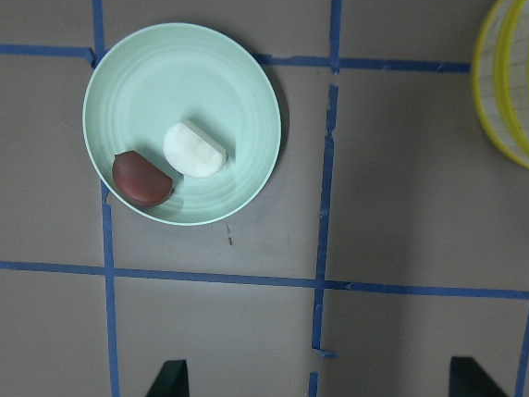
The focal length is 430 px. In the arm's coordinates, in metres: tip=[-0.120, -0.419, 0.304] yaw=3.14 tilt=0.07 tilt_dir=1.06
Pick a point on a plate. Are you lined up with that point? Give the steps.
Plate: at (172, 72)
Going straight down, the gripper lands at: (305, 221)
Gap right in the image ≈ -0.133 m
Gap up in the image ≈ 0.158 m
Image right, in the arm's axes = (cos(yaw), sin(yaw)) = (cos(3.14), sin(3.14)) = (-1.000, 0.002)
Image up, in the arm's axes = (-sin(yaw), cos(yaw)) = (-0.002, -1.000)
Move = gap right × image right + gap up × image up = -0.133 × (-1.000, 0.002) + 0.158 × (-0.002, -1.000) = (0.133, -0.158) m
Goal = tip + move = (-0.120, -0.419) + (0.133, -0.158) = (0.013, -0.577) m
Length of the move = √(0.133² + (-0.158)²) = 0.207 m
Lined up (within 0.02 m)? 0.207 ≥ 0.02, so no
